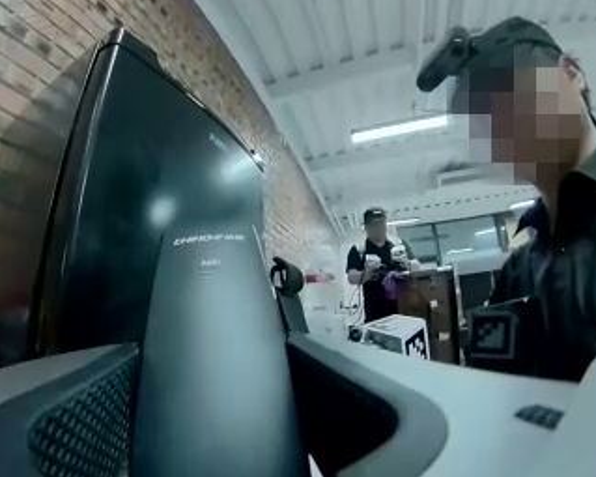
Q: Which is farther out, the spot at pixel (161, 81) or the spot at pixel (346, 34)?
A: the spot at pixel (346, 34)
Q: Less than 3.9 metres from the camera: is that where the spot at pixel (340, 332) is?
A: yes
Q: How far is the spot at pixel (456, 202) away from the spot at pixel (139, 92), in m?
A: 5.44 metres
Q: Looking at this photo, what's the depth of the spot at pixel (410, 53), in m?
A: 2.26 metres
